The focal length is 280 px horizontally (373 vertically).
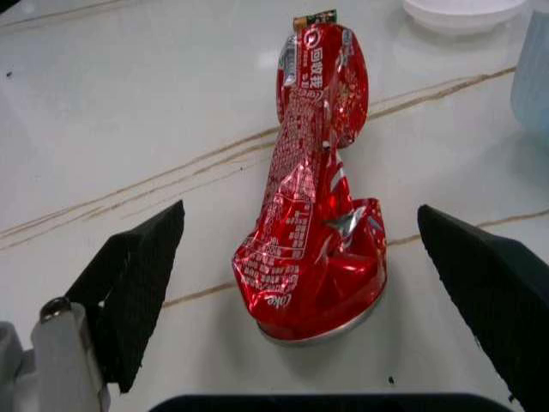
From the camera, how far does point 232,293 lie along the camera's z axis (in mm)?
140

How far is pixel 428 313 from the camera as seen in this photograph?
0.403 feet

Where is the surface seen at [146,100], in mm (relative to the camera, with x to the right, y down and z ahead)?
(-114, -73, 250)

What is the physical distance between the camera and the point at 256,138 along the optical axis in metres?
0.201

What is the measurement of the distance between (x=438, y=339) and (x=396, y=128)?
4.28 inches

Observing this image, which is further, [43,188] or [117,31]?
[117,31]

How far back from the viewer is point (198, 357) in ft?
0.414

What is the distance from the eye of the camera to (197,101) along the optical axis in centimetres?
23.7

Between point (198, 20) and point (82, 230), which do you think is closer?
point (82, 230)

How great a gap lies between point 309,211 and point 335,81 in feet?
0.180

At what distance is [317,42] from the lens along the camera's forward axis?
14.1 cm

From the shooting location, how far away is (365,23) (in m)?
0.268

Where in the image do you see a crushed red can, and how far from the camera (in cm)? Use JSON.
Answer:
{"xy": [315, 197], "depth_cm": 11.1}

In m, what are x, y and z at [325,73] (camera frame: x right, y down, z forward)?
(0.026, -0.049, 0.134)

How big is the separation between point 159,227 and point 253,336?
0.058 meters

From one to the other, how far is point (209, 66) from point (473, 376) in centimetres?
25.9

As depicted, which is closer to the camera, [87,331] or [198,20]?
[87,331]

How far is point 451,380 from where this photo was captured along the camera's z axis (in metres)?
0.109
